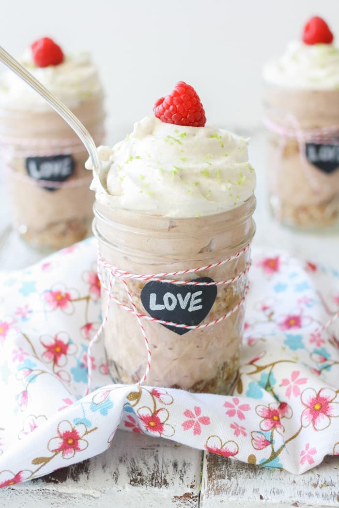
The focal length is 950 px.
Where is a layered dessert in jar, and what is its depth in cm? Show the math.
Location: (173, 236)
Opposite edges: (173, 386), (180, 82)
Span in the image = sqrt((180 - 173)^2 + (386 - 82)^2) = 304 px
Physical span: about 13.4 cm
Depth = focal length * physical span / span in the image = 950 * 13.4 / 304 = 41.9 cm
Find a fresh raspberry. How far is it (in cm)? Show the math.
Location: (181, 107)
Opposite edges: (155, 102), (204, 112)
Span in the image = sqrt((204 - 155)^2 + (112 - 102)^2) = 50 px
Physical span: about 2.2 cm
Depth = focal length * physical span / span in the image = 950 * 2.2 / 50 = 41.8 cm
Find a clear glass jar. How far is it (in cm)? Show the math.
Location: (173, 255)
Opposite edges: (170, 219), (182, 388)
Span in the image = sqrt((182 - 170)^2 + (388 - 219)^2) = 169 px
Physical span: about 7.7 cm
Depth = focal length * physical span / span in the image = 950 * 7.7 / 169 = 43.3 cm
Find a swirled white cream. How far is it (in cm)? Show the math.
Location: (174, 170)
Opposite edges: (87, 169), (254, 170)
Span in the image = sqrt((254 - 87)^2 + (170 - 169)^2) = 167 px
Physical span: about 7.2 cm
Depth = focal length * physical span / span in the image = 950 * 7.2 / 167 = 41.0 cm
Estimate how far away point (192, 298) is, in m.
0.415
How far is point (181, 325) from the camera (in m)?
0.421
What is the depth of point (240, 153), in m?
0.422
